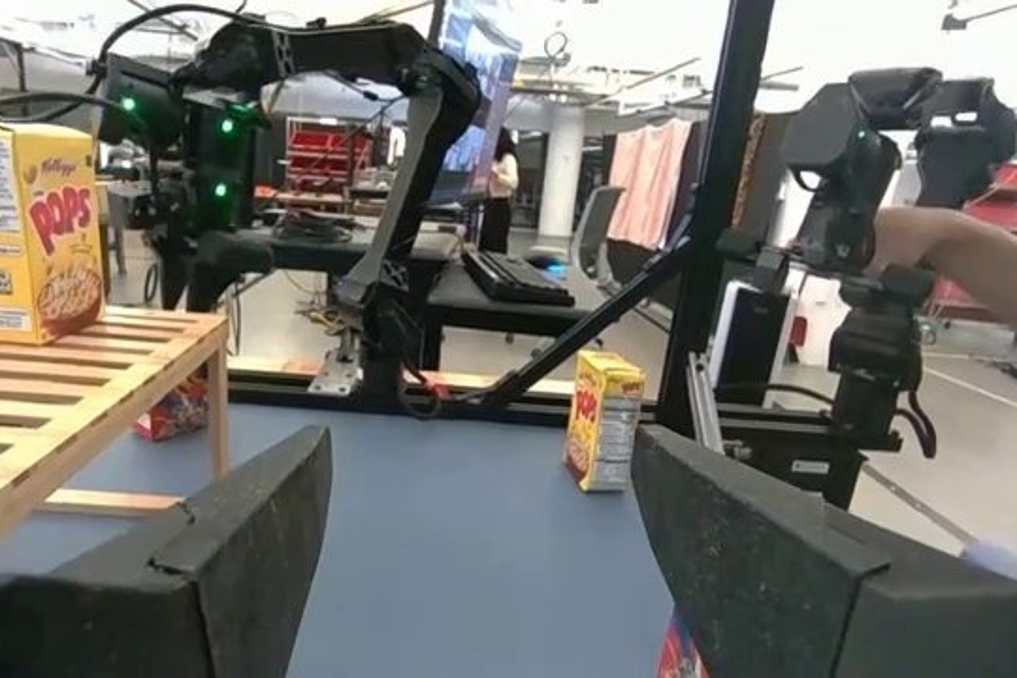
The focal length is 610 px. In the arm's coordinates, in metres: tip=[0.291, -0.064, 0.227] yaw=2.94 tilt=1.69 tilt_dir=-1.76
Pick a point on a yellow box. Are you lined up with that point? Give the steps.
Yellow box: pixel (23, 176)
Where the gripper would land if it went straight down: below the picture
Error right in the picture ≈ -0.238 m
Error up in the picture ≈ 0.239 m
Picture right, in the arm's axes = (cos(yaw), sin(yaw)) = (cos(2.94), sin(2.94)) = (-0.980, 0.200)
Picture up, in the arm's axes = (-sin(yaw), cos(yaw)) = (-0.200, -0.980)
Move = error right × picture right + error up × picture up = -0.238 × (-0.980, 0.200) + 0.239 × (-0.200, -0.980) = (0.185, -0.282) m
New position = tip + move = (0.291, -0.064) + (0.185, -0.282) = (0.476, -0.346) m
Distance to move = √(0.185² + (-0.282)²) = 0.337 m
Lined up (within 0.02 m)? 0.337 ≥ 0.02, so no
